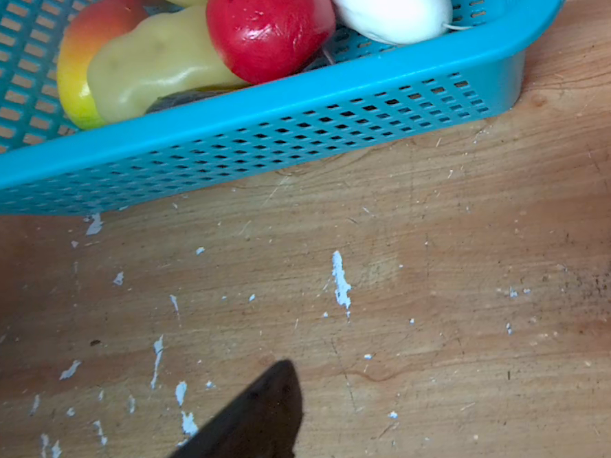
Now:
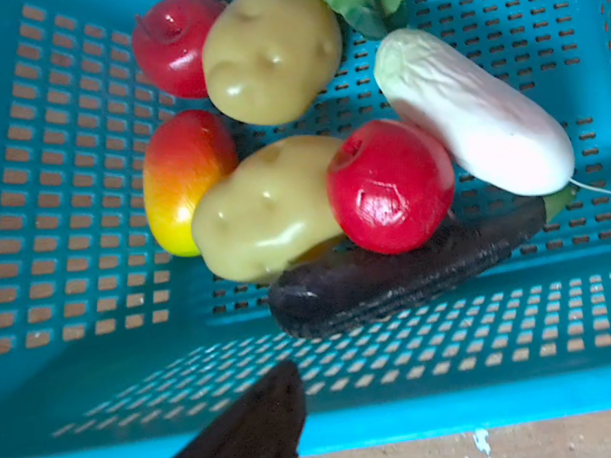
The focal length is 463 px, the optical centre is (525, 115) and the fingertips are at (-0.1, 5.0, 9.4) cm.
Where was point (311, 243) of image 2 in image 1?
[197, 85]
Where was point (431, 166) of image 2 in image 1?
out of view
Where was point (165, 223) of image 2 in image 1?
[72, 87]
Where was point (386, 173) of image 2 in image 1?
[261, 0]
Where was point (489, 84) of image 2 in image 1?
out of view
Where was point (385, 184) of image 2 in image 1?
[259, 9]
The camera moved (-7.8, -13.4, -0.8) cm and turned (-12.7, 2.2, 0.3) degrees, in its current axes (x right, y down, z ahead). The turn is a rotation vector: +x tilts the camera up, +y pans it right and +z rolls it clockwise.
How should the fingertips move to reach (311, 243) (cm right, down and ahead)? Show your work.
Match in image 1: (197, 85)
Lens distortion: small
With the camera's turn undone = (197, 85) rotated by (12.7, -2.2, -0.3) degrees = (155, -22)
Parallax in y = -22 − 243 = -265 px
Pixels from centre = -22 − 115 = -137 px
Depth = (focal length × move down − pixels from centre × move ahead) / parallax = (463 × (-13.4) − (-137) × (-0.8)) / (-265) = (-6204.2 − 109.6) / (-265) = -6313.8 / (-265) = 23.8 cm
Right of the camera ≈ -11.0 cm
Down from the camera ≈ 6.2 cm
Offset = (right, down, depth) − fingertips = (-11.0, 6.2, 23.8) − (-0.1, 5.0, 9.4) = (-10.9, 1.2, 14.4) cm
Between the fingers? no
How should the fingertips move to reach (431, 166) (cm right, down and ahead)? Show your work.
Match in image 1: out of view, so can't triangulate
Depth by eye ≈ 22.3 cm
Right of the camera ≈ -4.5 cm
Down from the camera ≈ 2.3 cm
Offset = (right, down, depth) − fingertips = (-4.5, 2.3, 22.3) − (-0.1, 5.0, 9.4) = (-4.4, -2.7, 12.9) cm
Between the fingers? no
